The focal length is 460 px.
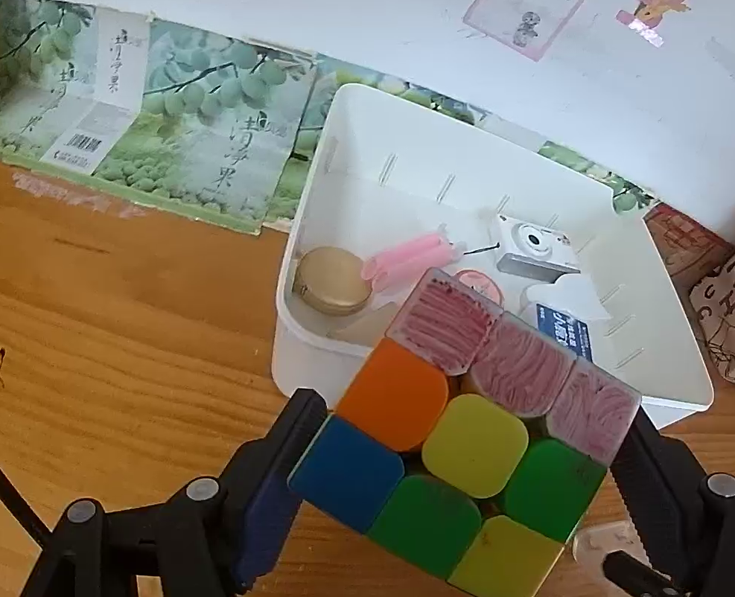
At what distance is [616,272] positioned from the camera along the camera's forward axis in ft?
1.323

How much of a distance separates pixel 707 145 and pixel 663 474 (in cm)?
43.7

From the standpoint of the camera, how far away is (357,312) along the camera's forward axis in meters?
0.315

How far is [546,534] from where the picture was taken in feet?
0.255

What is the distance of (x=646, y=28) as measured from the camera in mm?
274

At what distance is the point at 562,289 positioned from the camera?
0.385m

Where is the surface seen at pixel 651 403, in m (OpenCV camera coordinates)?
(0.178, 0.070, 0.246)

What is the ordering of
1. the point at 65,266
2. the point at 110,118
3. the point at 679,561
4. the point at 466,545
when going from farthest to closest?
the point at 110,118 → the point at 65,266 → the point at 466,545 → the point at 679,561

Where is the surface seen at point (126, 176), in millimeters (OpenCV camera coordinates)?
(-199, -93, 326)

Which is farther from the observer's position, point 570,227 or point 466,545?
point 570,227

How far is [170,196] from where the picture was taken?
1.083 ft

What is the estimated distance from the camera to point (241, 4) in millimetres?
296

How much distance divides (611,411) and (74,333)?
0.284 m

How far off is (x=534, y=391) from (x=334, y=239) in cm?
28.7

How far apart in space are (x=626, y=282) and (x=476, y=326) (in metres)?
0.373

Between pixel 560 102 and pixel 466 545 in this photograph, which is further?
pixel 560 102

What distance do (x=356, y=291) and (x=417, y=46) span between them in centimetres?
19.6

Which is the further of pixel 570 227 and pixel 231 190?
pixel 570 227

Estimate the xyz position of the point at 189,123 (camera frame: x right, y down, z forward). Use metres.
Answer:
(-0.170, -0.155, 0.378)

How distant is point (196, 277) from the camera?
0.299m

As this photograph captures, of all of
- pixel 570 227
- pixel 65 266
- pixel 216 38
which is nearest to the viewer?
pixel 65 266

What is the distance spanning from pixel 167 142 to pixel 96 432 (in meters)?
0.253

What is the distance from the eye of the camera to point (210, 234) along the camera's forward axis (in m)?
0.323
